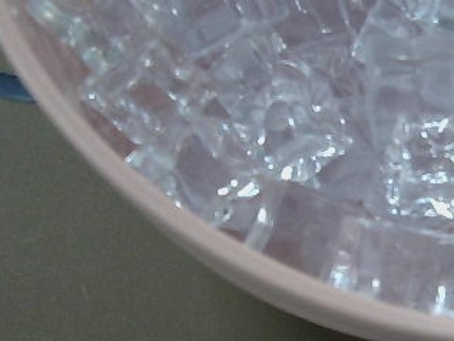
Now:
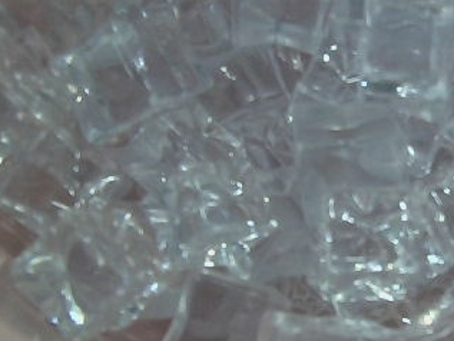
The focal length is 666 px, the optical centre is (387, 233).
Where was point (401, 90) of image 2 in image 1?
out of view
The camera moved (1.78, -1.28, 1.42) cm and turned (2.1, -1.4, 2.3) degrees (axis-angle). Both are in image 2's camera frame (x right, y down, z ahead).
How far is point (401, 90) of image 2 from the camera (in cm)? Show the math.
Same point in image 1: out of view, so can't triangulate
Depth ≈ 16.7 cm
